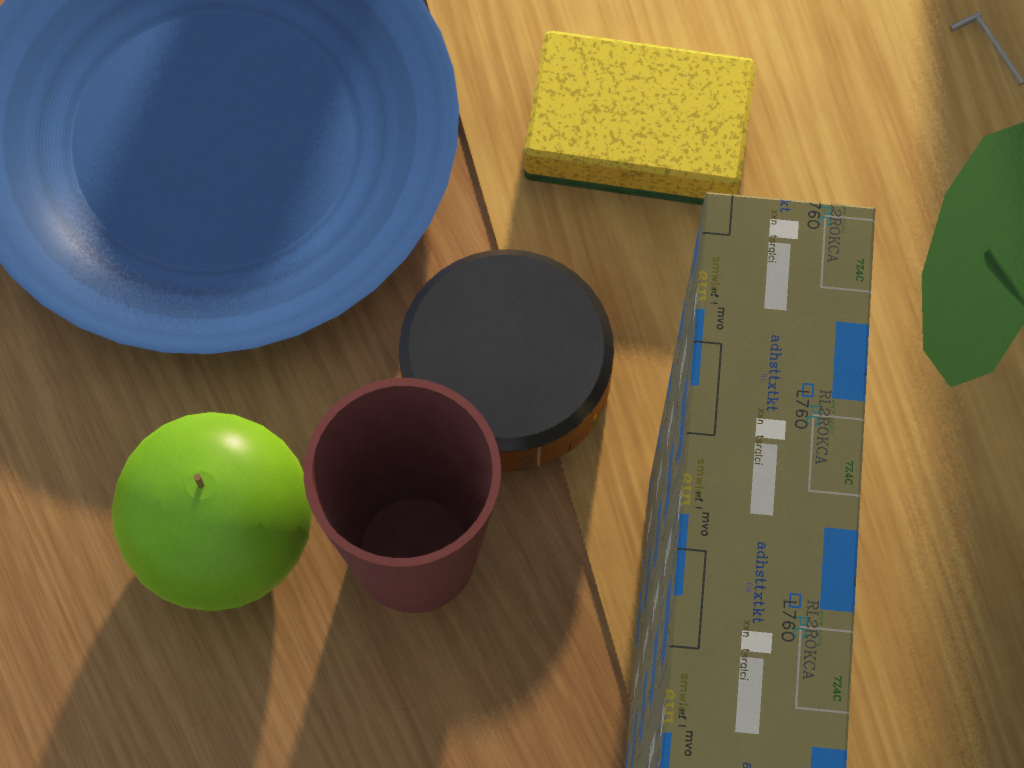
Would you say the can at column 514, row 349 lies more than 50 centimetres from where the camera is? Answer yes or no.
yes
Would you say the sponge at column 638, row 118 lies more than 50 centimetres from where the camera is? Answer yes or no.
yes
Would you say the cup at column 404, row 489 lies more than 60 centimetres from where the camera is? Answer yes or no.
yes
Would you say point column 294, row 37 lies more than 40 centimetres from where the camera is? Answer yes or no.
yes
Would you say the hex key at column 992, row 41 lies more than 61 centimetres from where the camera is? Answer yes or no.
yes
